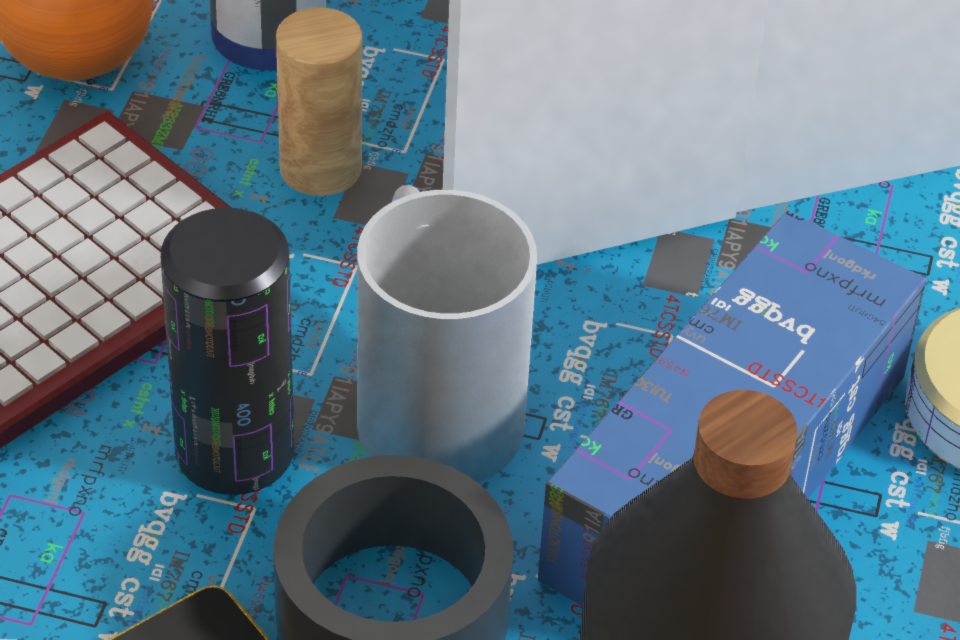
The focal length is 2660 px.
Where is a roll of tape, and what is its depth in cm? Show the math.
Position in the image: (392, 517)
Endpoints: (273, 547), (512, 547)
Span in pixels = 512 - 273 = 239 px
True span ≈ 9.9 cm
Depth = focal length * true span / span in pixels = 2660 * 9.9 / 239 = 110.2 cm
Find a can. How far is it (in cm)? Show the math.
Position in the image: (229, 349)
Endpoints: (167, 352), (291, 349)
Span in pixels = sqrt((291 - 167)^2 + (352 - 349)^2) = 124 px
True span ≈ 5.2 cm
Depth = focal length * true span / span in pixels = 2660 * 5.2 / 124 = 111.5 cm
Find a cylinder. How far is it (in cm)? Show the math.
Position in the image: (319, 100)
Endpoints: (278, 101), (361, 101)
Span in pixels = 361 - 278 = 83 px
True span ≈ 4.0 cm
Depth = focal length * true span / span in pixels = 2660 * 4.0 / 83 = 128.2 cm
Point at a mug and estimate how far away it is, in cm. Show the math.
Position in the image: (438, 359)
Endpoints: (432, 459), (451, 190)
Span in pixels = sqrt((451 - 432)^2 + (459 - 190)^2) = 270 px
True span ≈ 11.8 cm
Depth = focal length * true span / span in pixels = 2660 * 11.8 / 270 = 116.3 cm
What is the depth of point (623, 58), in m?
1.20
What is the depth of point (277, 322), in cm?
110.8
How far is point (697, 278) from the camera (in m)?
1.28
